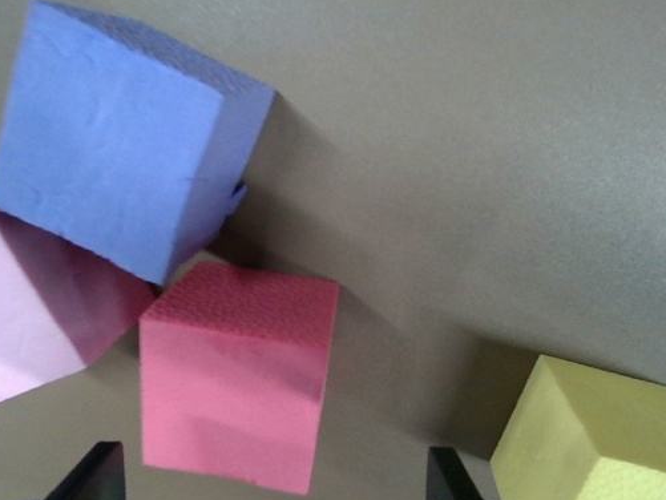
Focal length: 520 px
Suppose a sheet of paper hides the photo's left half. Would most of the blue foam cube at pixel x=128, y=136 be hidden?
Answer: yes
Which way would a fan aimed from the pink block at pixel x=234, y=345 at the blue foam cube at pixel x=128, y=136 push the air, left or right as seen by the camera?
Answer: left
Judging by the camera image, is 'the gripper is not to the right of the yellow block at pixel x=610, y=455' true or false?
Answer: true
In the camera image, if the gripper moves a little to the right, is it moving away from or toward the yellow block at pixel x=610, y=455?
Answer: toward
